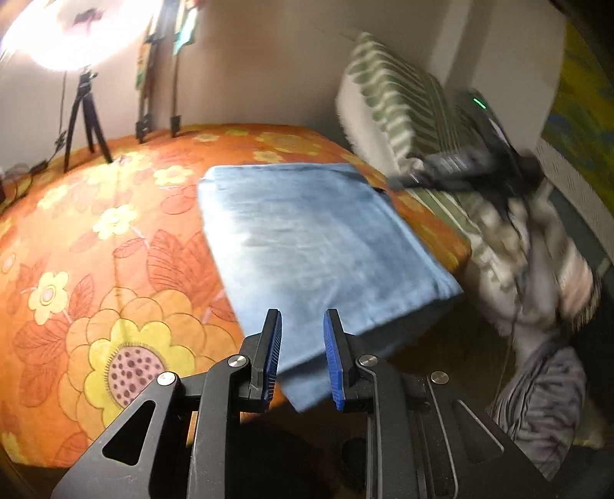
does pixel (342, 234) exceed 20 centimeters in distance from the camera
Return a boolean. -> True
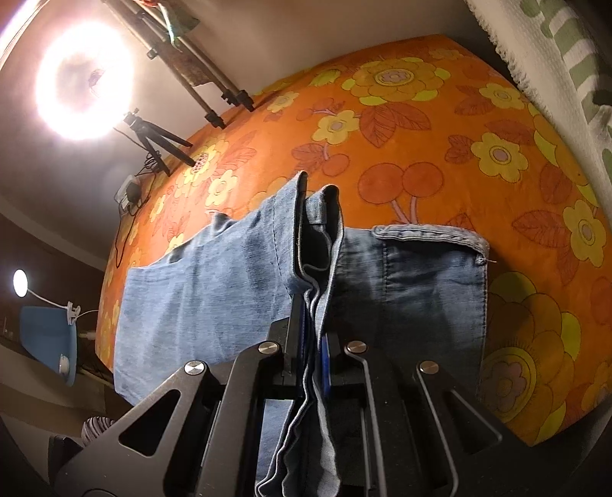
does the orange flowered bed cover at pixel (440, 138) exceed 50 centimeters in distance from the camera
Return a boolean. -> False
